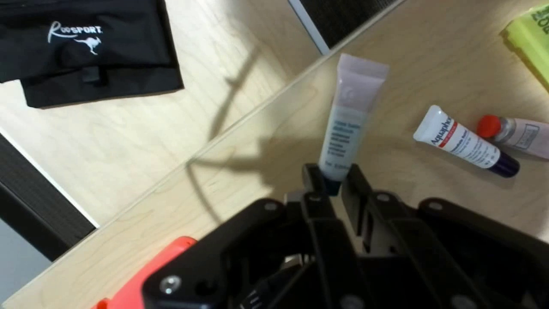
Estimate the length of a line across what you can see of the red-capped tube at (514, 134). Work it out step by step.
True size ≈ 2.3 cm
Edges: (512, 148), (517, 118)
Size in the image = √((517 − 512)² + (148 − 118)²) = 30 px
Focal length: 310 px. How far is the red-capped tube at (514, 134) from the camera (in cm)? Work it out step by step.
Depth = focal length × true size ÷ size in the image = 310 × 2.3 ÷ 30 = 23.8 cm
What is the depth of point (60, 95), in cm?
32.3
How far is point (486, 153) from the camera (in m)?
0.238
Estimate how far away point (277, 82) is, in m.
0.316
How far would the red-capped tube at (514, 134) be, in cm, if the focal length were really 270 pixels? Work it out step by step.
Depth = focal length × true size ÷ size in the image = 270 × 2.3 ÷ 30 = 20.7 cm
